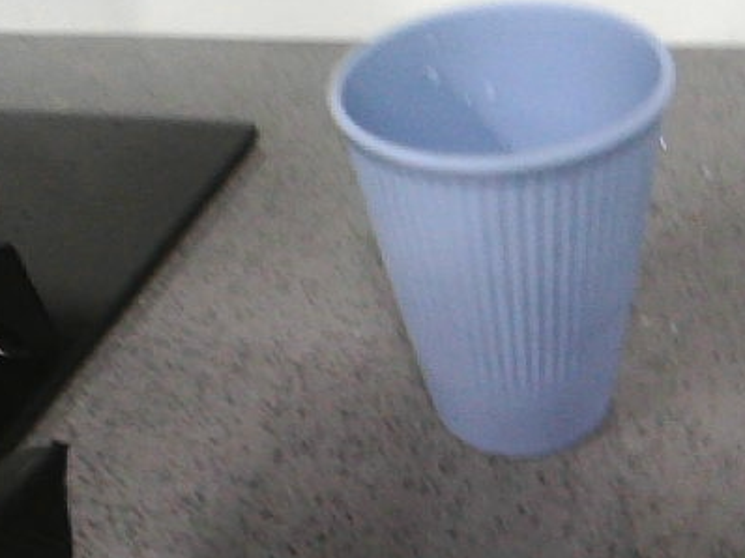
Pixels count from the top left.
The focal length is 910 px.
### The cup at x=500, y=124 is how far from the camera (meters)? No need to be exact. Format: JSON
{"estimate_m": 0.26}

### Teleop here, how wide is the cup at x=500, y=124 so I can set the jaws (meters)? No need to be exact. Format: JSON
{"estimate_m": 0.07}

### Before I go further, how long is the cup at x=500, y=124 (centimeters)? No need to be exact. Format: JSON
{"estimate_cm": 11}

